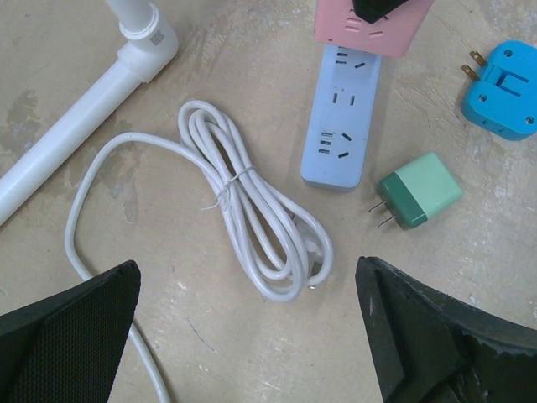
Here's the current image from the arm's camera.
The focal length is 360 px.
With respect to the gripper tips, the lateral displacement of the power strip near [346, 84] is 6.4 cm to the right.
Horizontally, the plug near [519, 84] is offset from the gripper to the right.
To be level with the power strip near [346, 84], the gripper must still advance 16.4 cm.
For the fingertips to be even with the plug near [519, 84], the arm must advance 15.9 cm.
